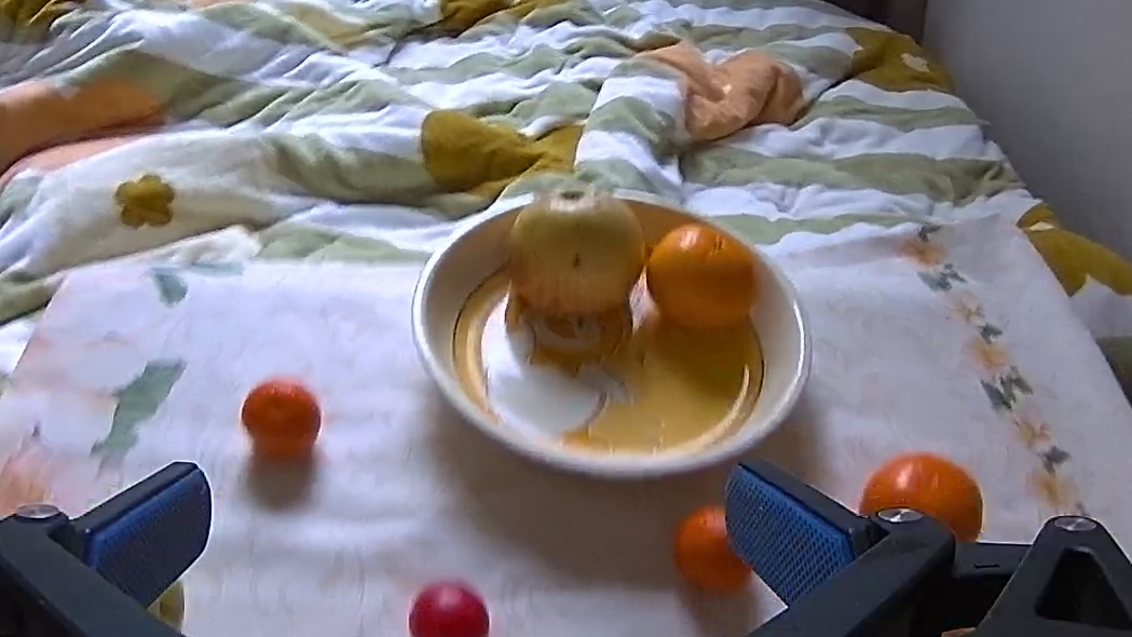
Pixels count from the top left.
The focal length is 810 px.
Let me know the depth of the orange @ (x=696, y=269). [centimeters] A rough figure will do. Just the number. 39
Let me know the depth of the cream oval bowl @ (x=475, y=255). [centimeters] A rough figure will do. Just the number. 44
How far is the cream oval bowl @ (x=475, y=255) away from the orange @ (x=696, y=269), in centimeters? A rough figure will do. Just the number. 12
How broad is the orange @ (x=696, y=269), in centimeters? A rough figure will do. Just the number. 6
